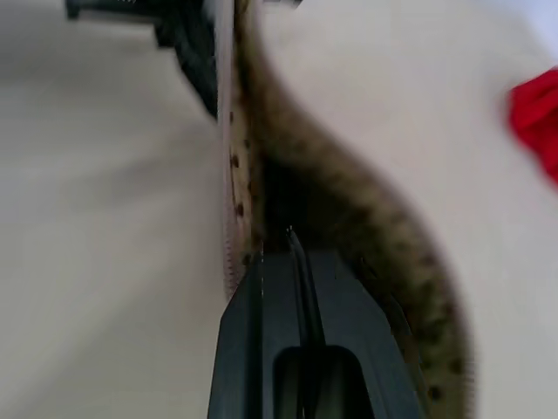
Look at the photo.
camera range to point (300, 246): 8.1 centimetres.
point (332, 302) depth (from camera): 6.6 centimetres.
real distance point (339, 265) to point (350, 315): 1.3 centimetres.
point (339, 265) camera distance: 7.4 centimetres.
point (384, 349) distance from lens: 5.9 centimetres.
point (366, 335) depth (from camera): 6.1 centimetres.
